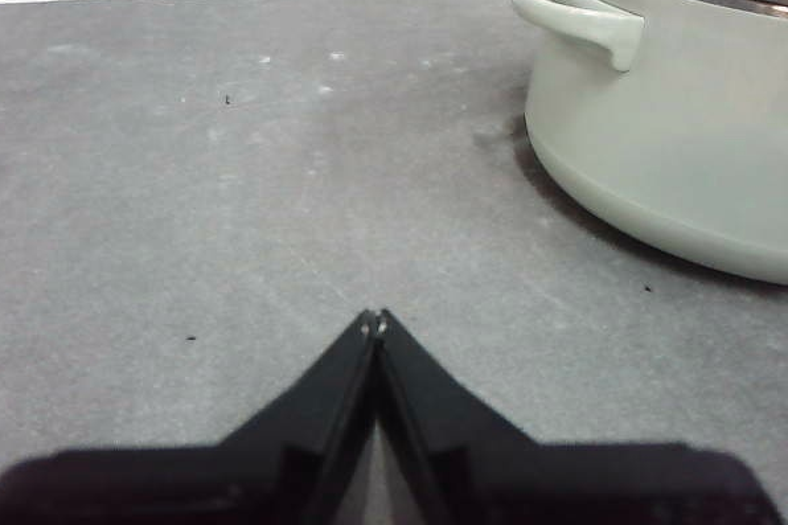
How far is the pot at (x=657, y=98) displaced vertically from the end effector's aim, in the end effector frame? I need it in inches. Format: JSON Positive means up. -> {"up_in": 1.0}
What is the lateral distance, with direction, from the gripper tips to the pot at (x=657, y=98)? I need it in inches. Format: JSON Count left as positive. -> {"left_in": -4.9}
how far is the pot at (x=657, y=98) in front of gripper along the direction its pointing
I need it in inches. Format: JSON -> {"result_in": 5.9}
